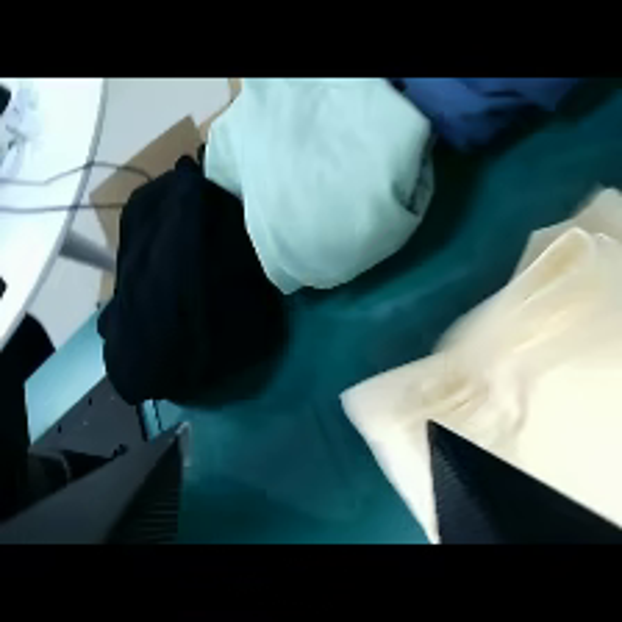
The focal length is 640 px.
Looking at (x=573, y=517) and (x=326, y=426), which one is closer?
(x=573, y=517)

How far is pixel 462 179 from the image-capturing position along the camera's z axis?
1.315 feet

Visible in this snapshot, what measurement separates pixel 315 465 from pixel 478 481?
0.294 meters

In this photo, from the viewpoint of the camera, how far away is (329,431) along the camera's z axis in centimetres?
41.6

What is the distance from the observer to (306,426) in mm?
431

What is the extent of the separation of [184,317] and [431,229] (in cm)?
17.1

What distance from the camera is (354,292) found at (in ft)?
1.430

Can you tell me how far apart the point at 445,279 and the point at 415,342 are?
4.3cm

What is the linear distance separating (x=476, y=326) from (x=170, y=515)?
9.52 inches

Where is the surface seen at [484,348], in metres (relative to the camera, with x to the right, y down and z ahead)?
(0.113, 0.002, 0.337)

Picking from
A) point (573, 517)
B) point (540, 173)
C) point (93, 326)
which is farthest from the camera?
point (93, 326)

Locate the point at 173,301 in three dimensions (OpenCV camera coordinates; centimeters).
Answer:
(-6.4, -2.9, 42.1)

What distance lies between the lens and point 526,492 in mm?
119

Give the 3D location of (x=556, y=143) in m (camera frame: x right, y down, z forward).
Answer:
(0.163, -0.116, 0.364)

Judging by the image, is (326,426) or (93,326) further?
(93,326)

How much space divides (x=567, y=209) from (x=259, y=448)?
249 mm

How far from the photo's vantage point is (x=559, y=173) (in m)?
0.357

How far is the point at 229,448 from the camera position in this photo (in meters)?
0.476

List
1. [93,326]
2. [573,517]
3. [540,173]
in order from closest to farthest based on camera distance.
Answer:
[573,517]
[540,173]
[93,326]

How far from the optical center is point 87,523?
0.113m

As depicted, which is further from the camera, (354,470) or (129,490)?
(354,470)

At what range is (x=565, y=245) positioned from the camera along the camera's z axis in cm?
31.5

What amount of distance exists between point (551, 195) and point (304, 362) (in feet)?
0.617
